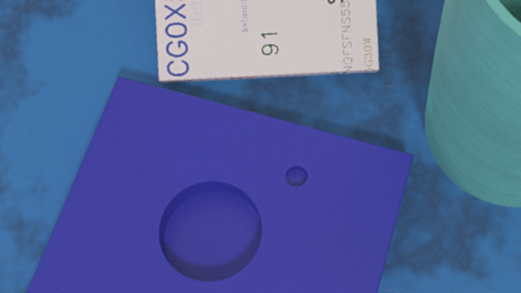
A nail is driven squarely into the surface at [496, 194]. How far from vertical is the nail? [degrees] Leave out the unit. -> 86
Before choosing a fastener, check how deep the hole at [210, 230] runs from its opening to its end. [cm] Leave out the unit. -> 1.2
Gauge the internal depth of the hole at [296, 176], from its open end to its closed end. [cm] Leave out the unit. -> 0.4
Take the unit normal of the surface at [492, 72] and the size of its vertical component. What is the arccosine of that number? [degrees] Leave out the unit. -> 88
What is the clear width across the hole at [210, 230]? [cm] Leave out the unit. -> 4.2
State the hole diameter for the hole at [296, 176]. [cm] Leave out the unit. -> 0.9
